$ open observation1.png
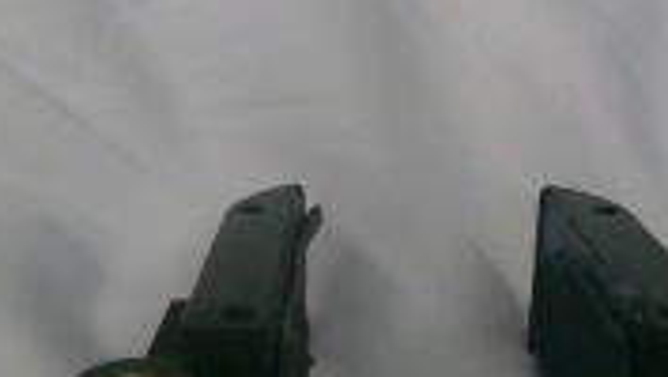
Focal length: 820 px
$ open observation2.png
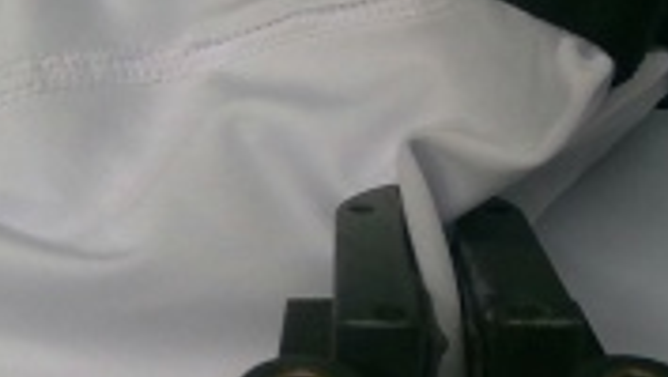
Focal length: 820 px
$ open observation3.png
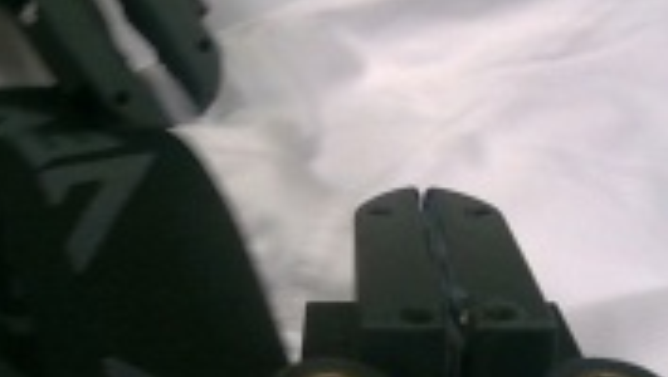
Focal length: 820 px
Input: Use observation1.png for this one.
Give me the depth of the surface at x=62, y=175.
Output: 0.153 m
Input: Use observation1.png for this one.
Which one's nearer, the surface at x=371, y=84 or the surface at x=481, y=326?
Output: the surface at x=481, y=326
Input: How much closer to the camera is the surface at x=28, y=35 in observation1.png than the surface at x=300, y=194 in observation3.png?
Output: 0.032 m
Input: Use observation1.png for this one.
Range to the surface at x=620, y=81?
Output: 0.158 m
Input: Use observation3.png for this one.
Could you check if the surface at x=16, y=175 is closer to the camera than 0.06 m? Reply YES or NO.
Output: NO
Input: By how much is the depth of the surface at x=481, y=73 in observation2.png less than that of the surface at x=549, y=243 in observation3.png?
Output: 0.093 m
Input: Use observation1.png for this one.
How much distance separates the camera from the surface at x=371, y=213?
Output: 0.147 m
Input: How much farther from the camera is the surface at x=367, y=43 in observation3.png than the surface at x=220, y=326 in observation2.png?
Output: 0.148 m
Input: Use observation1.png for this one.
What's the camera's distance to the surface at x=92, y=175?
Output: 0.154 m
